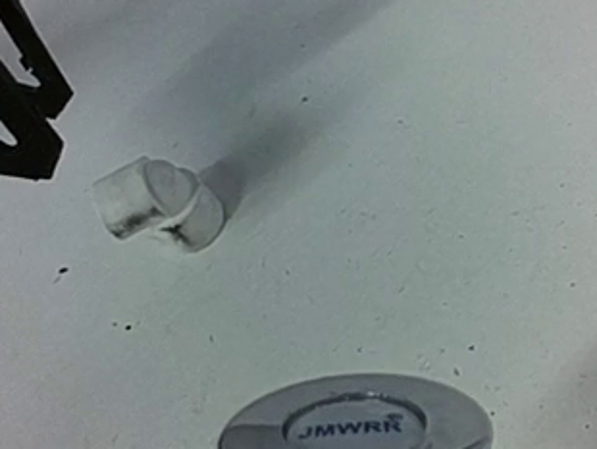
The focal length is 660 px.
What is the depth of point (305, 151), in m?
0.364
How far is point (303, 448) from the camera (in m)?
0.069
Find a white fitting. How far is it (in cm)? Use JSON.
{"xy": [153, 195], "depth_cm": 31.2}
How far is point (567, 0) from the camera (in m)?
0.371
